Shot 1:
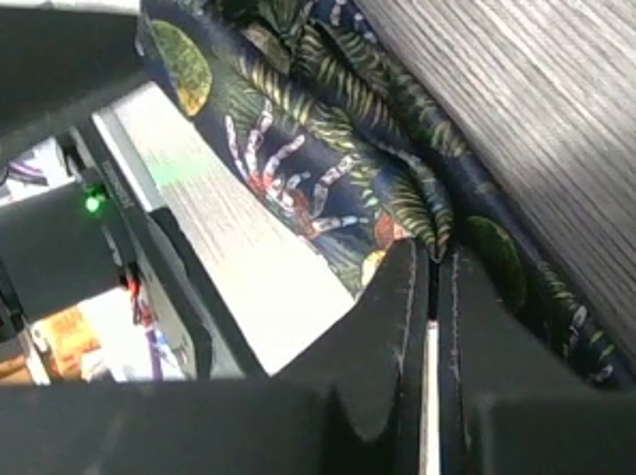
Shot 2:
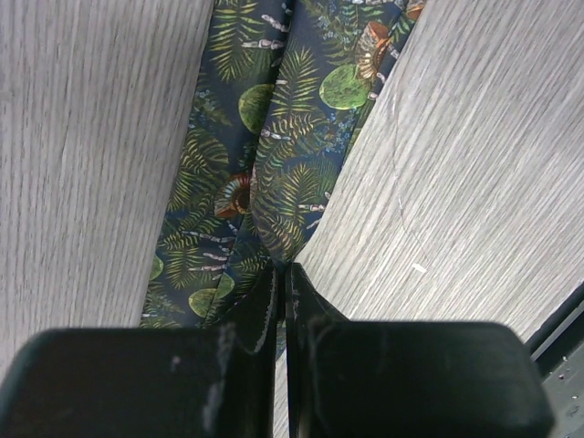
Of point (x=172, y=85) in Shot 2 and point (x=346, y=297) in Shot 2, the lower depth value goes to point (x=172, y=85) in Shot 2.
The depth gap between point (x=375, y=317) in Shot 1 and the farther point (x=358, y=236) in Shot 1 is 1.6 inches.
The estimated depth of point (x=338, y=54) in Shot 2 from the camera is 4.4 inches.
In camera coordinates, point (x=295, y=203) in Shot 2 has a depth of 5.1 inches.
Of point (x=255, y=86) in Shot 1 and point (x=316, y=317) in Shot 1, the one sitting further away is point (x=316, y=317) in Shot 1.
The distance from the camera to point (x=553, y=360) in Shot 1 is 3.6 inches.
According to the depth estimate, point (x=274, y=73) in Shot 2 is 4.5 inches from the camera.
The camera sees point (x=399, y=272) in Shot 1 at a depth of 4.9 inches.
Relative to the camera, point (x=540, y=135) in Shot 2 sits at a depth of 5.7 inches.
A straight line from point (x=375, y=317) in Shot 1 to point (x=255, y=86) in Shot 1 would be 2.3 inches long.
